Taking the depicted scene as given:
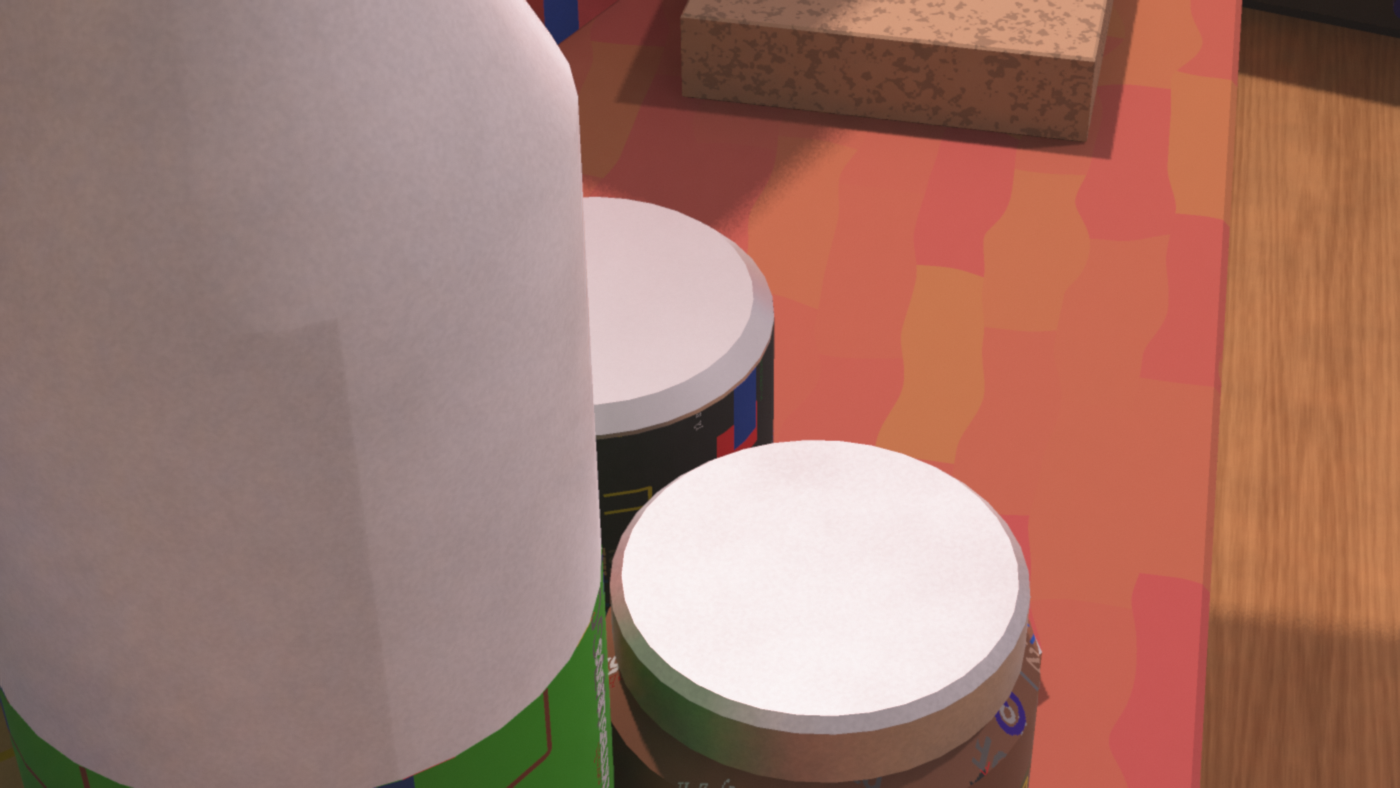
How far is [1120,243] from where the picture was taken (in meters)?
0.677

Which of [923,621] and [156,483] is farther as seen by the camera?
[923,621]

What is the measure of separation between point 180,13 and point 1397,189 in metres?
1.951

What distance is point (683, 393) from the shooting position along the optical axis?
46.1 centimetres

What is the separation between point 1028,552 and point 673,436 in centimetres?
15.0

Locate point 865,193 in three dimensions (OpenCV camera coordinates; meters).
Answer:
(0.046, -0.056, 0.697)

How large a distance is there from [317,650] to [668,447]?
6.35 inches

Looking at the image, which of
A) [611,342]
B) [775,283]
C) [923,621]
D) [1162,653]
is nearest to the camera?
[923,621]

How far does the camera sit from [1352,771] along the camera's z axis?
160.7 cm

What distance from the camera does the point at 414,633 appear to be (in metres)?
0.313

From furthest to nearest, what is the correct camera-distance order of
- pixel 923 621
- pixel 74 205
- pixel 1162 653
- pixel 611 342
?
pixel 1162 653
pixel 611 342
pixel 923 621
pixel 74 205

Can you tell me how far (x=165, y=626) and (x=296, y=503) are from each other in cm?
2.7

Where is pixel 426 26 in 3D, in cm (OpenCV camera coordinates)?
(-3.1, -4.2, 28.3)

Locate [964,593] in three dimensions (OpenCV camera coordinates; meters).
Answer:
(0.043, 0.032, 0.400)

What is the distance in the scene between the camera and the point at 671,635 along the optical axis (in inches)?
15.51

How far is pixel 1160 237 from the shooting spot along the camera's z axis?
0.679 metres

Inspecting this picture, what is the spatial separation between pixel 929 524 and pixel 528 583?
0.107m

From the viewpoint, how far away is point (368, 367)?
285 millimetres

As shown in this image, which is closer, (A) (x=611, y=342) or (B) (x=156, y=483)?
(B) (x=156, y=483)

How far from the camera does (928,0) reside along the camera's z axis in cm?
72.2

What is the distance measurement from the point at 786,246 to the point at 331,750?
37.5cm

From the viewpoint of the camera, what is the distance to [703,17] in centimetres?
71.7

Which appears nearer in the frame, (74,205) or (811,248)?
(74,205)
